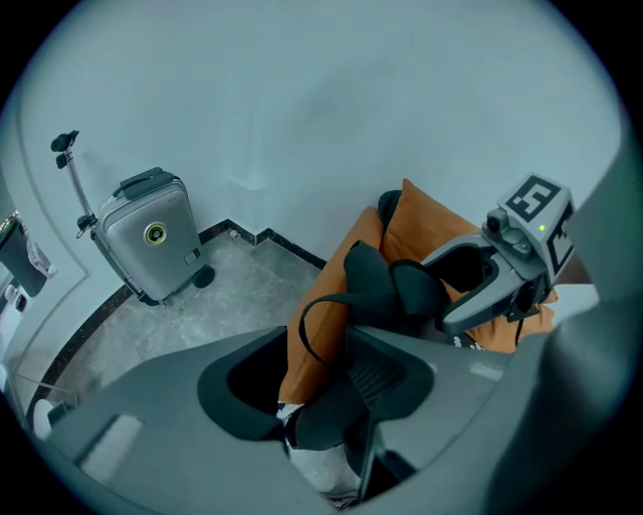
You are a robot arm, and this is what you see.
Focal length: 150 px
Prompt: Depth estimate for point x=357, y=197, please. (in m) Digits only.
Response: 0.698

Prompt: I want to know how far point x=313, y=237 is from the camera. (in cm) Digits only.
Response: 97.3

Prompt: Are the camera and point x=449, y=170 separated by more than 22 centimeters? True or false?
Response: true

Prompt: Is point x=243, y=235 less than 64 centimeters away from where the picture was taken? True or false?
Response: false

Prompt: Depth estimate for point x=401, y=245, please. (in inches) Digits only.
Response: 18.1

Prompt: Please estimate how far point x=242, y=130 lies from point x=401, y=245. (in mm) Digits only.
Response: 1049

